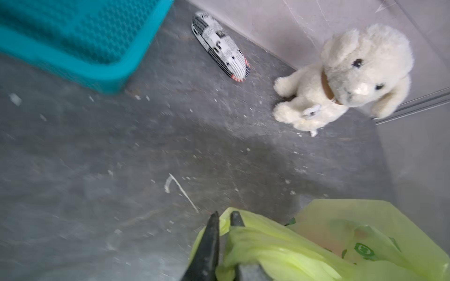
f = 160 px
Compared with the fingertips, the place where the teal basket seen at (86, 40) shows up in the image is higher.
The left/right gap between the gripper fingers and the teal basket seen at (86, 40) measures 209 millimetres to the left.
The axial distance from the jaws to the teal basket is 211 millimetres.
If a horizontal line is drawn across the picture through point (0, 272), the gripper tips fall above it.
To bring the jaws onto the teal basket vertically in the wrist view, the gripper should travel 100 millimetres up.
